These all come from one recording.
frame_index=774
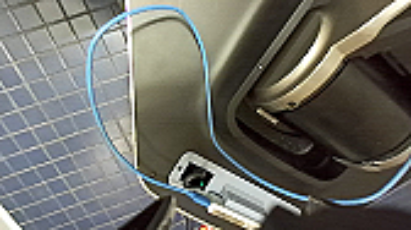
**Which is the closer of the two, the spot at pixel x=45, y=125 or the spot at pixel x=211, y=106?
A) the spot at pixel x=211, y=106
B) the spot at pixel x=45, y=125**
A

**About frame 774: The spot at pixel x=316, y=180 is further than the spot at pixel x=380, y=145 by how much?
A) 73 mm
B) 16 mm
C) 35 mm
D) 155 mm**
A

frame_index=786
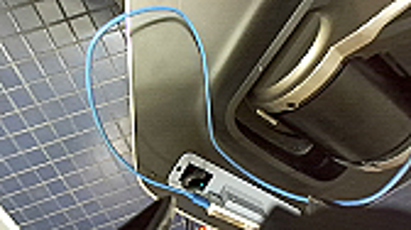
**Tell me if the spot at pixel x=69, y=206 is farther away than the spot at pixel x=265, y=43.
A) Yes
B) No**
A

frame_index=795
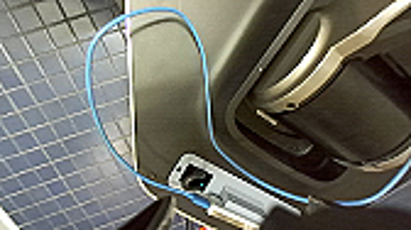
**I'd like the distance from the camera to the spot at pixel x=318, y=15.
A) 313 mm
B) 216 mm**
B

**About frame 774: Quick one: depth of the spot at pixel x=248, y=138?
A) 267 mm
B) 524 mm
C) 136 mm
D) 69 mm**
A

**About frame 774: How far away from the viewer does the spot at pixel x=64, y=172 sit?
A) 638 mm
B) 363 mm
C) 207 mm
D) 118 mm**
A

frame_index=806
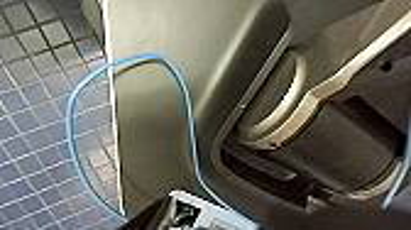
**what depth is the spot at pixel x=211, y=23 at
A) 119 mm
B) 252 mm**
B

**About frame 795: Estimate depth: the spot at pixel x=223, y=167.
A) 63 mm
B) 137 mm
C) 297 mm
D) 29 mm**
C

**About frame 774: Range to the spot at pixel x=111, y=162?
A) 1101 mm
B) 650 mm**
B

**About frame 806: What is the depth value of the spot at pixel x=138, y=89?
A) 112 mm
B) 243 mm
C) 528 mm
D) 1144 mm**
B

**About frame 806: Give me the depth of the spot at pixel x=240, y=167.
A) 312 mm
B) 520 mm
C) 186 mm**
A

